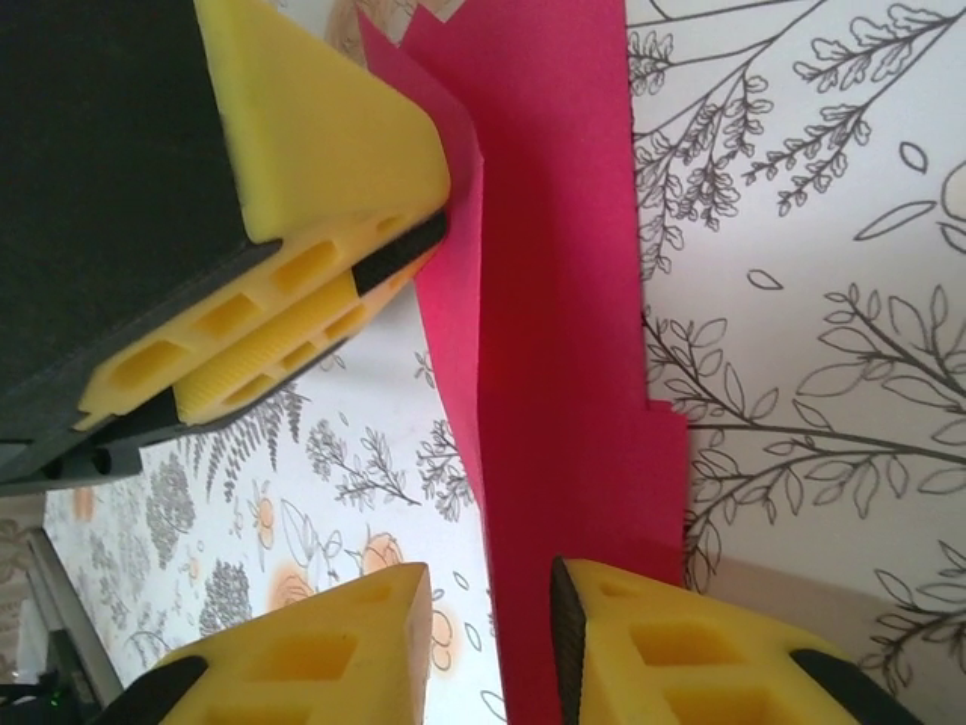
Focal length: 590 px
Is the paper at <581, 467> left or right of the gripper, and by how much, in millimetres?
16 millimetres to the right, more or less.
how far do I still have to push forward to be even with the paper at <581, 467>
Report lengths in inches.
Estimated 0.8 inches.
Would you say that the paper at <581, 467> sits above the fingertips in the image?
Yes.
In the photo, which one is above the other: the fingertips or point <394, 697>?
In the photo, the fingertips are above point <394, 697>.
